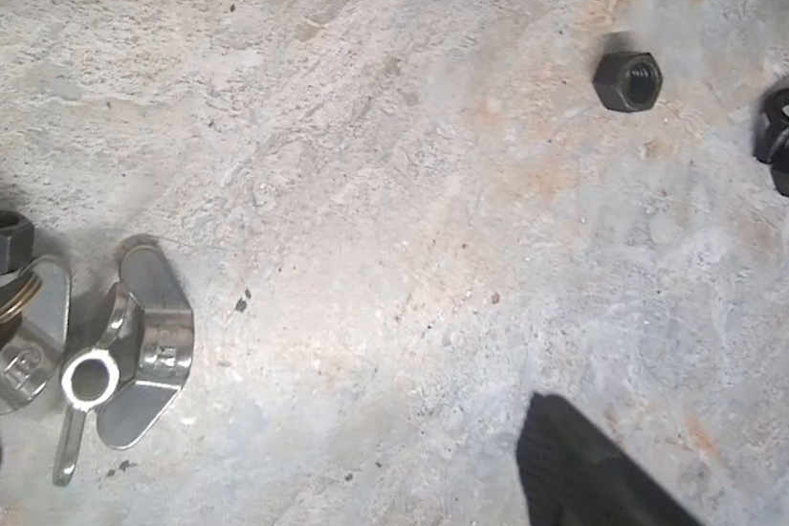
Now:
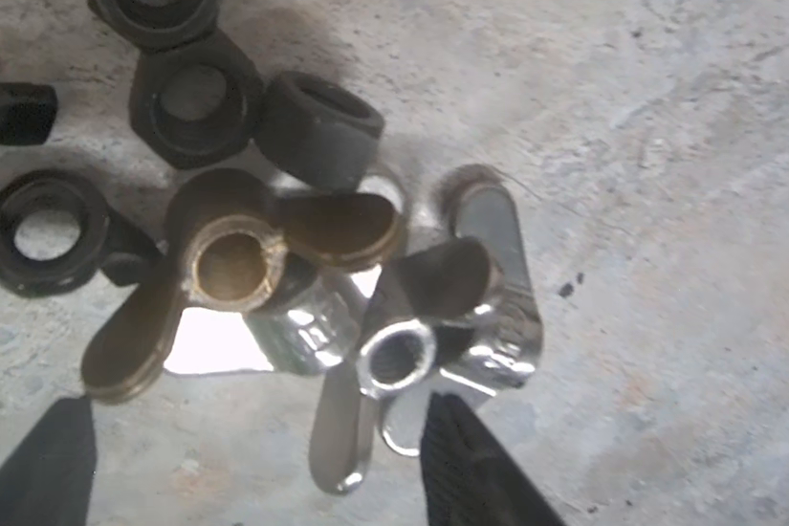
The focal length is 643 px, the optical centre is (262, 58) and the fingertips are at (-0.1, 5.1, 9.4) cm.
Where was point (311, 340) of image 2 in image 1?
[15, 380]
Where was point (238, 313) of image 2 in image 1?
out of view
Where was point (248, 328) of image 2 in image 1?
out of view
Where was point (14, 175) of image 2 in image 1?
out of view
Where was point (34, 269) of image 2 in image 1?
out of view
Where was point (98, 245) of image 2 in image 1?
out of view
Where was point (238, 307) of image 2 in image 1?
out of view
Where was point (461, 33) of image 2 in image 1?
[88, 157]
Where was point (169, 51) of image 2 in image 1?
out of view
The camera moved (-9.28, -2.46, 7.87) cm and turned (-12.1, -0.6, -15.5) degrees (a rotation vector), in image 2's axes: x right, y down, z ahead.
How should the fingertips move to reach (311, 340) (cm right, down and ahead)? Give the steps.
Same point in image 1: (15, 380)
Lens distortion: small
Corrected for the turn = (15, 380) rotated by (12.1, 0.6, 15.5) degrees = (-15, 156)
Shift in x = -15 − 311 = -326 px
Pixels from centre = -15 − 262 = -277 px
Depth = (focal length × move right − pixels from centre × move ahead) / shift = (643 × (-9.28) − (-277) × 7.87) / (-326) = (-5967.04 − (-2179.99)) / (-326) = -3787.05 / (-326) = 11.6 cm
Right of the camera ≈ 0.9 cm
Down from the camera ≈ 4.8 cm
From the fingertips = (right, down, depth) − fingertips = (0.9, 4.8, 11.6) − (-0.1, 5.1, 9.4) = (1.0, -0.3, 2.2) cm
Between the fingers? no
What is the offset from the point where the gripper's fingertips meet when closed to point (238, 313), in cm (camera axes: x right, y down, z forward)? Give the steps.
Same point in image 1: out of view, so can't triangulate
Depth ≈ 11.7 cm
Right of the camera ≈ -0.4 cm
Down from the camera ≈ 4.3 cm
From the fingertips = (right, down, depth) − fingertips = (-0.4, 4.3, 11.7) − (-0.1, 5.1, 9.4) = (-0.3, -0.8, 2.3) cm
Between the fingers? no
